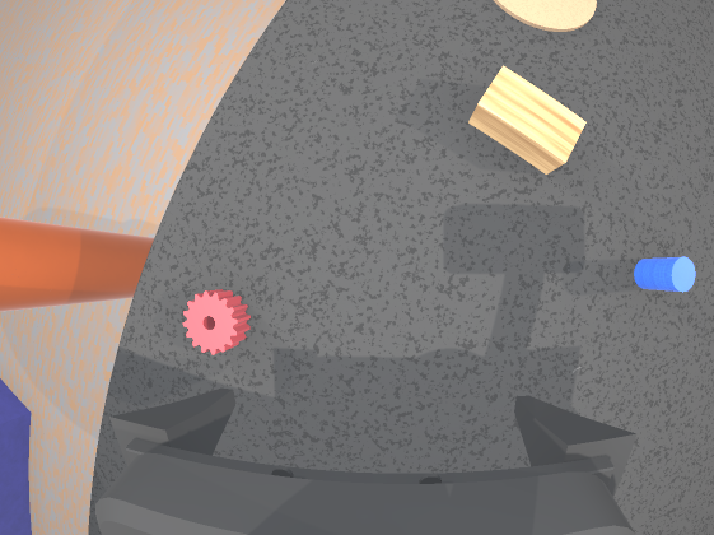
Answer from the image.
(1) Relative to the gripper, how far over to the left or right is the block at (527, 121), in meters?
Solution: 0.079 m to the right
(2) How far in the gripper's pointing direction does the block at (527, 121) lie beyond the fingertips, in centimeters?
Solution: 8.9 cm
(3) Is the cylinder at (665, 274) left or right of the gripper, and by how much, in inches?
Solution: 6.4 in to the right
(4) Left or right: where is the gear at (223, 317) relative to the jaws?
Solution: left
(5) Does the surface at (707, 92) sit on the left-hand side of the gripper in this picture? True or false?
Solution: false
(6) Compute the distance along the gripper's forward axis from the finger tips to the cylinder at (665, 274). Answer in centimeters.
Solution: 6.8 cm
